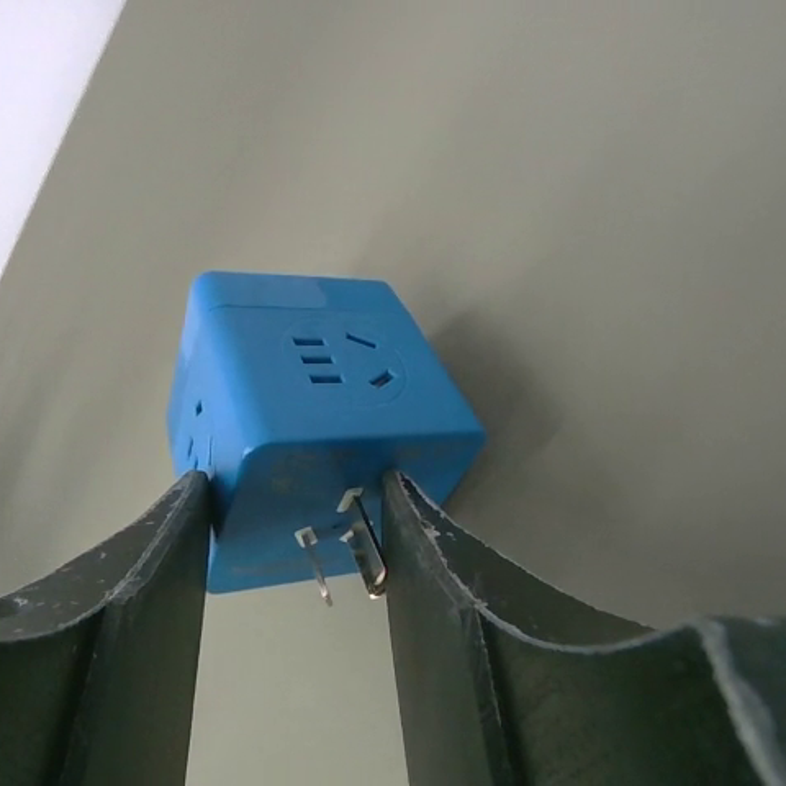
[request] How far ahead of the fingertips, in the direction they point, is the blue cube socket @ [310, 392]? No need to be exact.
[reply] 1 cm
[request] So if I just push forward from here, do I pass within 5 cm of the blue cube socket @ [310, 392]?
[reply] Yes
